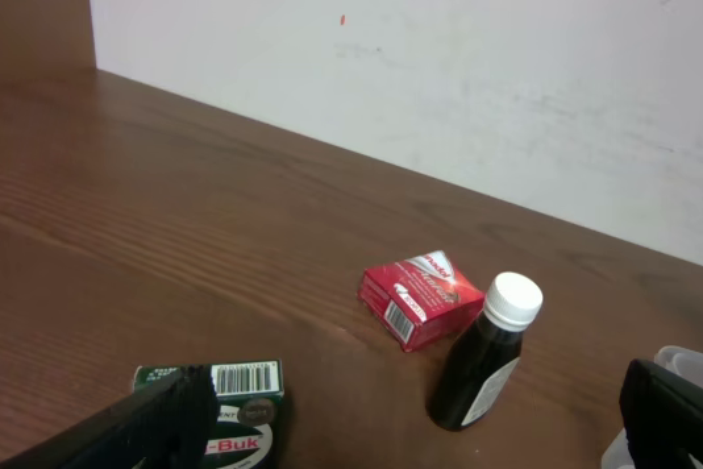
In terms of distance to the camera, between the red box at pixel (x=419, y=295) and the white cap at pixel (x=515, y=297) the larger belongs to the red box.
